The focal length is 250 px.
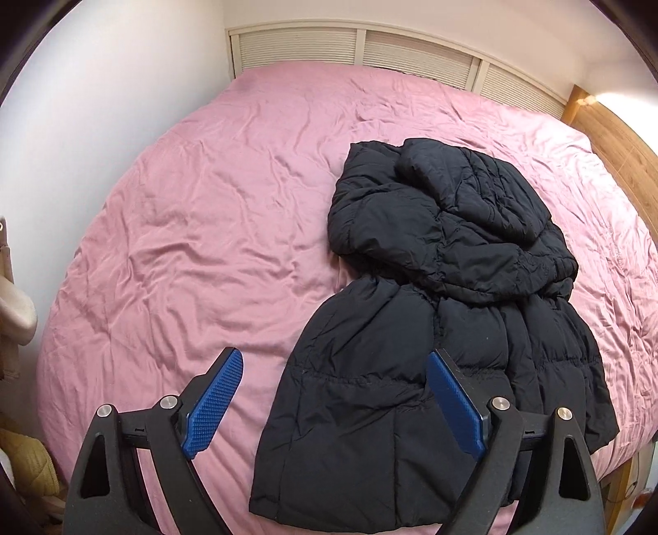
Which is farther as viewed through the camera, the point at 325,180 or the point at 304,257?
the point at 325,180

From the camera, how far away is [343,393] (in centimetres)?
22.9

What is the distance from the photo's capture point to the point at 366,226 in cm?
32.4

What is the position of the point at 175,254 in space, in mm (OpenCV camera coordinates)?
(-233, -38, 320)

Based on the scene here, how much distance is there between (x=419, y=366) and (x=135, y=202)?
529 millimetres

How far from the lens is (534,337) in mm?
245

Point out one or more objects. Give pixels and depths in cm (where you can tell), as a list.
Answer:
- black puffer jacket [444,313]: 27.3 cm
- slatted white panel [370,54]
- pink bed cover [206,231]: 34.9 cm

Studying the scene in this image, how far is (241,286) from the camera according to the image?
0.31 meters

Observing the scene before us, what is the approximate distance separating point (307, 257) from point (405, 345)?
0.582ft

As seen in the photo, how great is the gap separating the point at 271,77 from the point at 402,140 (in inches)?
26.34

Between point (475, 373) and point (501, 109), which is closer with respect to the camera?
point (475, 373)

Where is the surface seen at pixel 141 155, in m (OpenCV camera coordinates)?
(-0.455, -0.295, 0.415)

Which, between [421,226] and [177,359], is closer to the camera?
[177,359]

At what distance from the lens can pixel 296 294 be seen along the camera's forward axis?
31.7 centimetres

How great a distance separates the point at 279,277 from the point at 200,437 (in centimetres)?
26.7

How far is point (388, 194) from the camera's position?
35.9 cm

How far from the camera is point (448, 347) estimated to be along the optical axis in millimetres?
240

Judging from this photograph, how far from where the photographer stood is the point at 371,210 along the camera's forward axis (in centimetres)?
33.8
